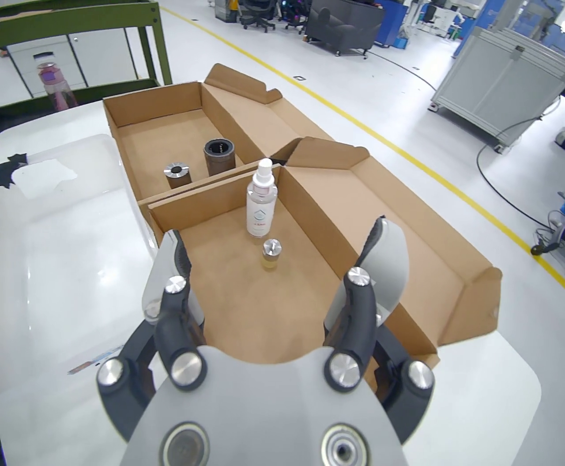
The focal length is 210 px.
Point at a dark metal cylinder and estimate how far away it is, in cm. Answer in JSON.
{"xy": [217, 156], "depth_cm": 34.3}
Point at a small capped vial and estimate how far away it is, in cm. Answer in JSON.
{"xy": [271, 255], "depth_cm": 28.6}
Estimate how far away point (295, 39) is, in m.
3.247
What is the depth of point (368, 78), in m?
2.652
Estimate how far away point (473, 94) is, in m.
2.003
